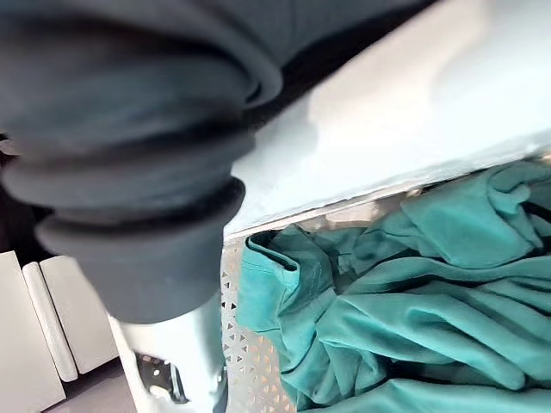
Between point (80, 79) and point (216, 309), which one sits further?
point (216, 309)

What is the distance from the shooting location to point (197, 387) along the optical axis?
0.075m

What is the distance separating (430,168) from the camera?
2.85 inches

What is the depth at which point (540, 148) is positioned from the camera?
0.218ft

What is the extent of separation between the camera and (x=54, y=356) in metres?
0.283

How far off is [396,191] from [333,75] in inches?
2.27

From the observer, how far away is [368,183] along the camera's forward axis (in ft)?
0.250

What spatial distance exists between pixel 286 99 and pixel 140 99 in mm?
44

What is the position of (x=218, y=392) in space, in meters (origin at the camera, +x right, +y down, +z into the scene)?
(-0.015, 0.054, 0.079)

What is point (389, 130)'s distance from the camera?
0.210ft

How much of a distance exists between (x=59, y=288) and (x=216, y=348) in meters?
0.322

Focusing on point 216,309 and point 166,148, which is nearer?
point 166,148

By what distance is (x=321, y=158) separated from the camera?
0.076 metres

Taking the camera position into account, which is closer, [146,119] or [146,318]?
[146,119]

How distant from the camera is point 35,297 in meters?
0.284

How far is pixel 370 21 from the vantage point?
0.056m

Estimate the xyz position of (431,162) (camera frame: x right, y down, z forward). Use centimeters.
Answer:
(4.3, -1.5, 6.9)

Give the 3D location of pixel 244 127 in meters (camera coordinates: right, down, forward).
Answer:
(-0.005, -0.018, 0.051)

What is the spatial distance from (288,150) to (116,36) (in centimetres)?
8.1

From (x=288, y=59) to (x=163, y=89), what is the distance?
2.8 cm

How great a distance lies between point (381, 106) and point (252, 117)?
3.3cm
